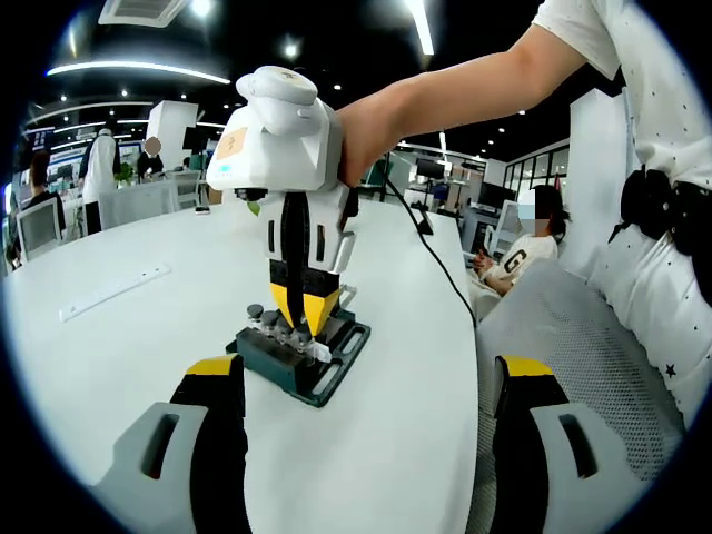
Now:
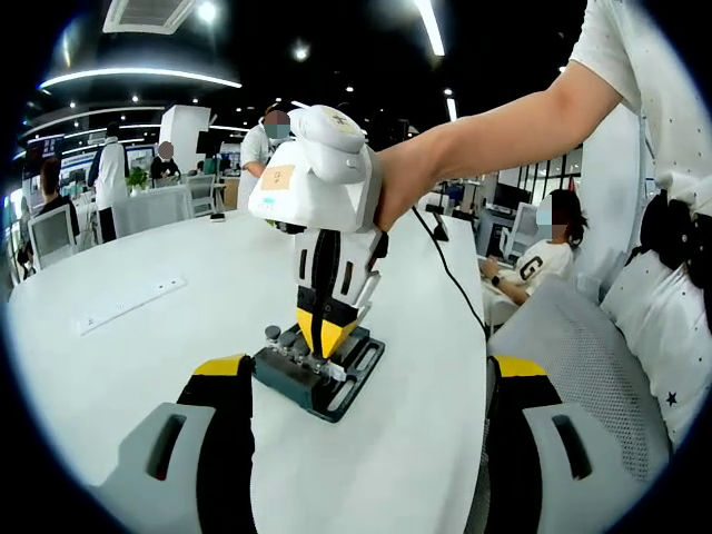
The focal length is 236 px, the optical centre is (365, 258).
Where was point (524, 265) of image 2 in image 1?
[508, 259]
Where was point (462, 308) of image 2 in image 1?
[448, 292]
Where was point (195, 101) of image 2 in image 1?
[183, 97]
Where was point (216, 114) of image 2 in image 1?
[203, 110]
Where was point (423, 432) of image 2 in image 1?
[414, 416]
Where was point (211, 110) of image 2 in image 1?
[199, 106]
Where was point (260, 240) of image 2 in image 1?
[242, 231]
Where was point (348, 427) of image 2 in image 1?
[335, 412]
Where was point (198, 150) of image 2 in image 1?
[184, 147]
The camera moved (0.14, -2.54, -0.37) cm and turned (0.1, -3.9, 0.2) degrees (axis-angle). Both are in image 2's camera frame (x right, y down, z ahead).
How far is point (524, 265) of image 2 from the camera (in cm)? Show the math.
Same point in image 1: (508, 259)
Lens distortion: too large to triangulate
Estimated depth ≈ 86.9 cm
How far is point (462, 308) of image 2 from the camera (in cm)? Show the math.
Same point in image 1: (448, 292)
Lens distortion: too large to triangulate
Estimated depth ≈ 46.6 cm
